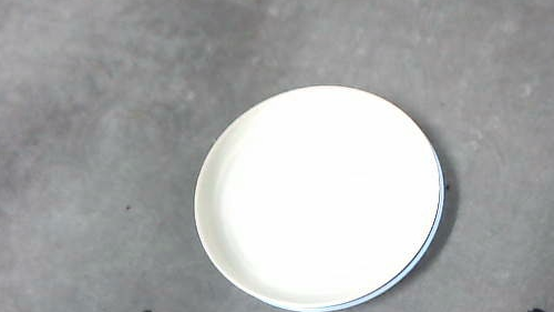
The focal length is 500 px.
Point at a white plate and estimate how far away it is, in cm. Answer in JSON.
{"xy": [318, 193], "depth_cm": 44.2}
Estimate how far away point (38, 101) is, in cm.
57.6
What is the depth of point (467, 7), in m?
0.507
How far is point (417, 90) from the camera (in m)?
0.476
